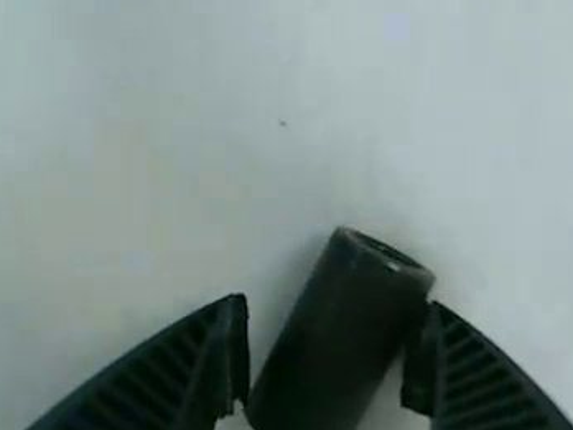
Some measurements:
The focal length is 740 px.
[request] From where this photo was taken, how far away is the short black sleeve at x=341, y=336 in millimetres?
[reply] 120 millimeters.
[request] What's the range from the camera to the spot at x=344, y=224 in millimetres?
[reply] 144 millimeters.
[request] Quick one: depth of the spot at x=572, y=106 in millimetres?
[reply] 134 millimeters.
